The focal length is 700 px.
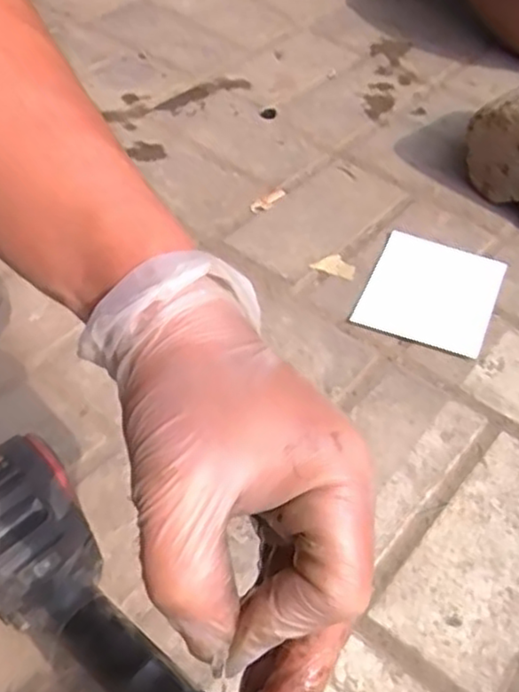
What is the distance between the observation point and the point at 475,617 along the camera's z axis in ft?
1.367

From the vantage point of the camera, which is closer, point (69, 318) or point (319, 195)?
point (69, 318)

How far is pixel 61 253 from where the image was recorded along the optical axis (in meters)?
0.247

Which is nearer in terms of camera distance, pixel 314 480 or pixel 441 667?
pixel 314 480

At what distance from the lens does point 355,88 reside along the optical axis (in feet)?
2.744

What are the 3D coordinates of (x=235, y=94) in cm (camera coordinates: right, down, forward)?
(-2.5, -27.8, 80.8)

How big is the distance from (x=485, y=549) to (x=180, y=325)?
0.315 metres

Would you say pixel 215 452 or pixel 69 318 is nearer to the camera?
pixel 215 452

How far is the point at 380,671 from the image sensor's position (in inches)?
15.46

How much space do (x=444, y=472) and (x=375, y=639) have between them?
0.439ft

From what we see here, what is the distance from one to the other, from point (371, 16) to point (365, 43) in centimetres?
9.6

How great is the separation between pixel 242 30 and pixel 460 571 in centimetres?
74.1

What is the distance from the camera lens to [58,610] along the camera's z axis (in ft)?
1.191

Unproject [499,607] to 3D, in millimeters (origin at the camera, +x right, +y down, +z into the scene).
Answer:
(151, 165, 421)

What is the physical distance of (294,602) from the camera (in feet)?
0.638

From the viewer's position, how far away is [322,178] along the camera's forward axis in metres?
0.717

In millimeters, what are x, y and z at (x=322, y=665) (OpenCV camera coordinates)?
(19, 99, 208)

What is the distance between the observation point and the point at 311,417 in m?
0.206

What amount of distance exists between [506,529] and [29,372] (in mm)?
365

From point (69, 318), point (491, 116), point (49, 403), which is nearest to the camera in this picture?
point (49, 403)

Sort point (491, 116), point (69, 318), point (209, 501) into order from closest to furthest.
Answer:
point (209, 501), point (69, 318), point (491, 116)

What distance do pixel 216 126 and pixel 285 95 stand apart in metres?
0.103

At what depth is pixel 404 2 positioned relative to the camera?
102.6cm
